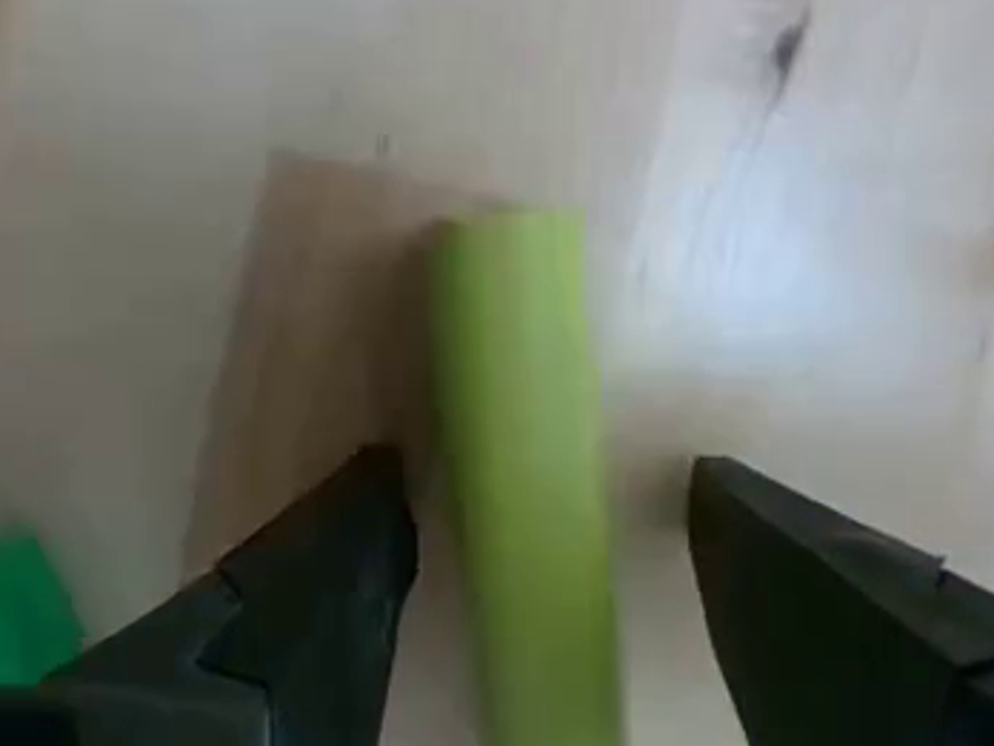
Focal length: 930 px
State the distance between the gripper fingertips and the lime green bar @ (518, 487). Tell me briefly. About 19 millimetres.
